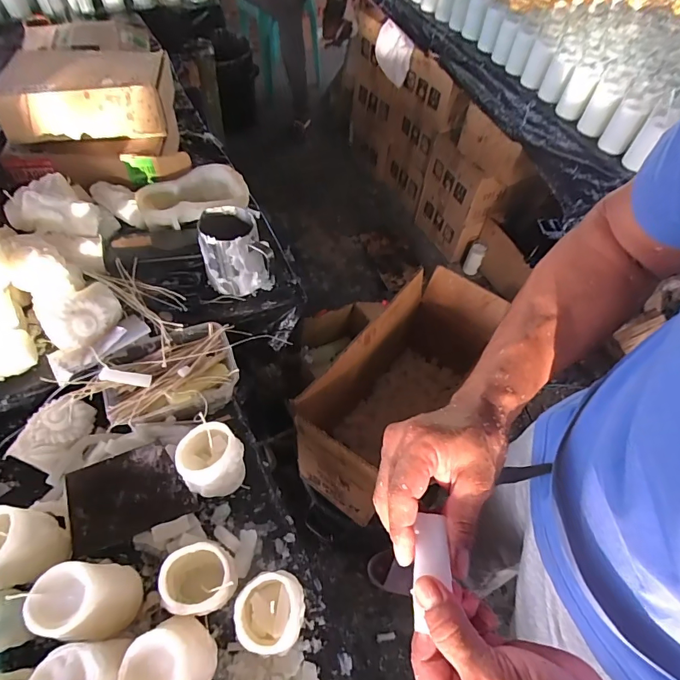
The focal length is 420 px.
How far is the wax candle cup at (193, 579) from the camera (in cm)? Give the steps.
Opposite edges: (157, 581), (238, 581)
Physical span ≈ 8.7 cm
Apparent span = 238 − 157 = 81 px
Depth = focal length × physical span / apparent span = 420 × 8.7 / 81 = 45.1 cm
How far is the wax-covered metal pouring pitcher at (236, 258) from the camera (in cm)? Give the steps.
Opposite edges: (237, 207), (237, 299)
Physical span ≈ 14.1 cm
Apparent span = 299 − 207 = 92 px
Depth = focal length × physical span / apparent span = 420 × 14.1 / 92 = 64.4 cm
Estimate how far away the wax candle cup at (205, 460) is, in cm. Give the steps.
Opposite edges: (209, 421), (209, 498)
Physical span ≈ 9.5 cm
Apparent span = 498 − 421 = 77 px
Depth = focal length × physical span / apparent span = 420 × 9.5 / 77 = 51.8 cm
